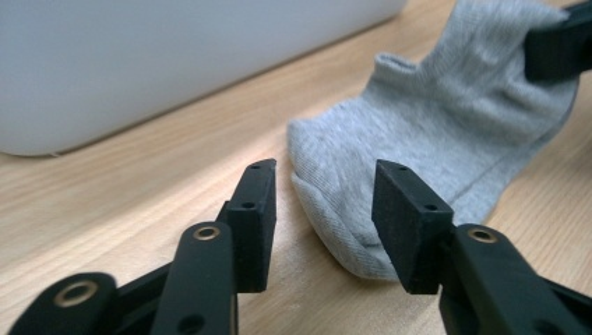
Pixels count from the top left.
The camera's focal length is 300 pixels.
Q: Guess how far the spot at (481, 24) is from the lens. Use cm. A rough figure will do.
A: About 13 cm from the camera.
Q: What's the camera depth reading for the spot at (323, 264)? Use cm. A rough figure will do.
A: I'd say 12 cm.
Q: Please report the distance between the lens and the white tray at (175, 63). Use cm. A rough figure will do.
A: Somewhere near 14 cm.
Q: What is the distance between the camera and the spot at (510, 141)? Use cm. A rough figure will do.
A: 15 cm, roughly.
Q: Is it the spot at (267, 243) or the spot at (327, 191) that's farther from the camera?
A: Farther: the spot at (327, 191)
Q: Does the spot at (246, 157) lie beyond 31 cm of the camera?
A: No
